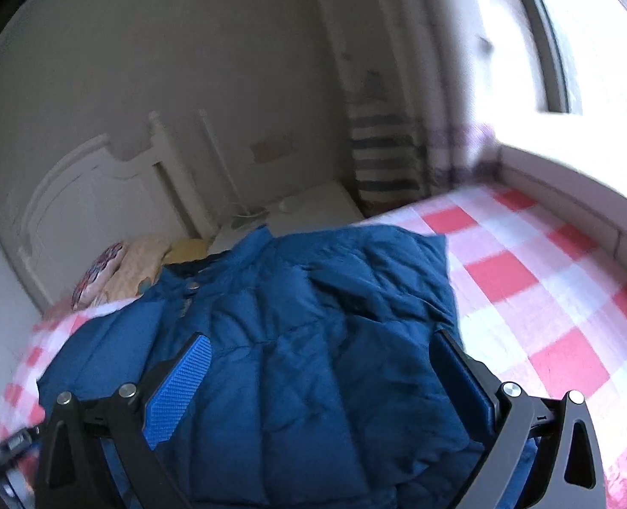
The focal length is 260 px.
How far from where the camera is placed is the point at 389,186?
70.8 centimetres

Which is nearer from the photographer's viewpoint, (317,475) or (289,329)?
(317,475)

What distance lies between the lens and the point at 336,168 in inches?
40.09

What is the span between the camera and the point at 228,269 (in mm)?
316

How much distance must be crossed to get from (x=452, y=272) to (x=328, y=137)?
872 millimetres

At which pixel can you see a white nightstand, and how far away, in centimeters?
(302, 210), 88.1 centimeters

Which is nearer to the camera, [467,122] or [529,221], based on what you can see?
[529,221]

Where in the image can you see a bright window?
(597, 48)

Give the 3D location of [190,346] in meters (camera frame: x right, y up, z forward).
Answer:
(-0.048, -0.035, 0.089)

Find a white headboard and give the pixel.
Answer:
(89, 193)

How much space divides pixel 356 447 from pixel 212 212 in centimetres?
107.9

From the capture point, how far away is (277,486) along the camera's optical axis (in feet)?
0.316

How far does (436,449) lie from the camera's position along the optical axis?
0.094 m

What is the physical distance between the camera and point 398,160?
65.7 centimetres

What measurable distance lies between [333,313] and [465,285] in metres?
0.125

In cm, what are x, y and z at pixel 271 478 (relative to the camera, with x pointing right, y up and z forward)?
(-2.3, -11.9, 10.1)

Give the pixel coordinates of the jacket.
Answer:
[302, 329]

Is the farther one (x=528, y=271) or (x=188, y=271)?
(x=188, y=271)

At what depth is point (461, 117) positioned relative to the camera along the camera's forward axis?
0.283m

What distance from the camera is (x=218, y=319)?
0.222m

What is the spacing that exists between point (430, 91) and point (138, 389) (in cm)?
41.5
